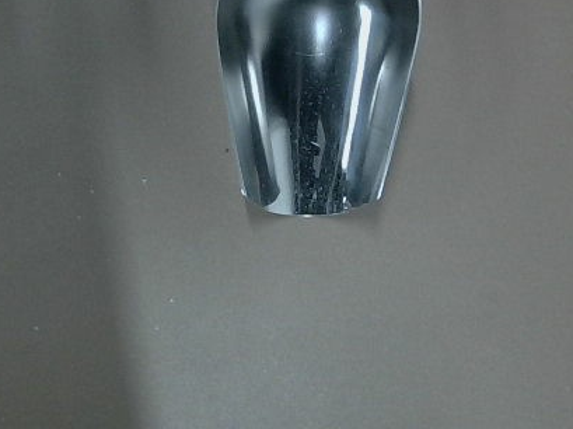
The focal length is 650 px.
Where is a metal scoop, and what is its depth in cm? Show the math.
Pixel: (318, 7)
Edge pixels: (217, 13), (419, 13)
Size in the image = 419 - 217 = 202 px
True size ≈ 9.5 cm
Distance from the camera = focal length * true size / size in the image = 650 * 9.5 / 202 = 30.6 cm
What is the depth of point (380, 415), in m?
0.341
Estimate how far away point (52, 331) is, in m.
0.333
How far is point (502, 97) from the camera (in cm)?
34.5
